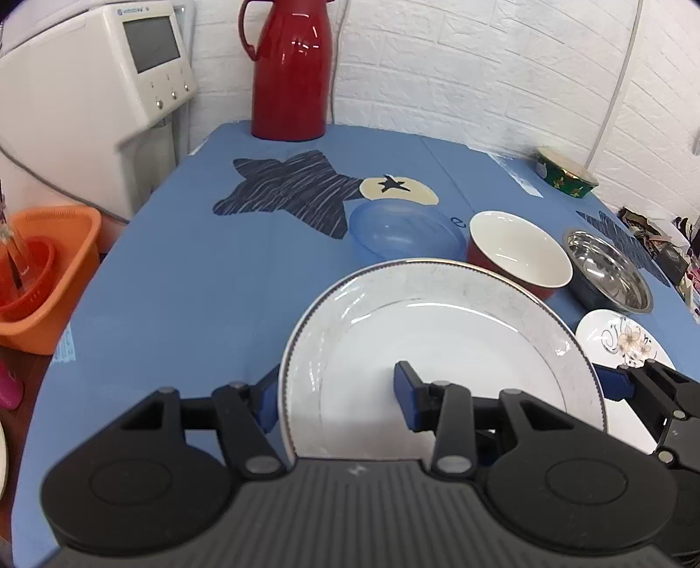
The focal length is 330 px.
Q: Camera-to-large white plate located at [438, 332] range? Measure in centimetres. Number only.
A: 19
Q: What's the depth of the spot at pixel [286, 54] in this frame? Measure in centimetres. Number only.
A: 41
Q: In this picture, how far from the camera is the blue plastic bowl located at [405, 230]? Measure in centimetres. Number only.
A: 32
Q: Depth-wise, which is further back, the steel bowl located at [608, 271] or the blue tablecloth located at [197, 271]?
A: steel bowl
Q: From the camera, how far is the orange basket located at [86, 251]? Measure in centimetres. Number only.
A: 34
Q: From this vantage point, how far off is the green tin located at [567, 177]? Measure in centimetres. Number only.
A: 54
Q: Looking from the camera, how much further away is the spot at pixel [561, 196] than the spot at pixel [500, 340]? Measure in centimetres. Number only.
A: 36
